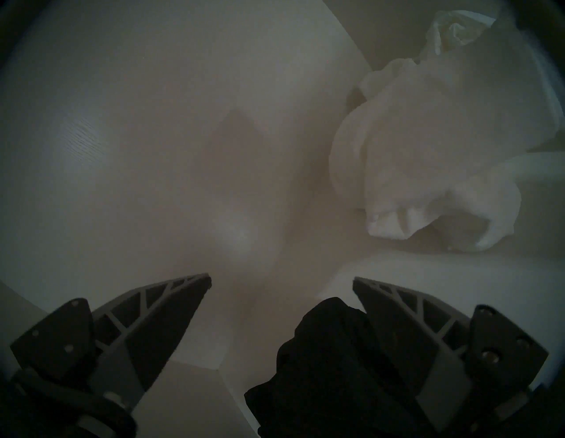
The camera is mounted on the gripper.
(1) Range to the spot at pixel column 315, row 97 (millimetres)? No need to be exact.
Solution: 519
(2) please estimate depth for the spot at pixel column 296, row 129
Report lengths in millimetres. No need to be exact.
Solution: 492
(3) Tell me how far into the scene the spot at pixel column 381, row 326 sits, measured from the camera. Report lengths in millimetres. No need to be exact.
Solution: 85
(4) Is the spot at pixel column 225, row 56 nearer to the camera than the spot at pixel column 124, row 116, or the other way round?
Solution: spot at pixel column 124, row 116
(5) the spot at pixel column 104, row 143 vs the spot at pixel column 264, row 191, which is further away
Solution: spot at pixel column 264, row 191
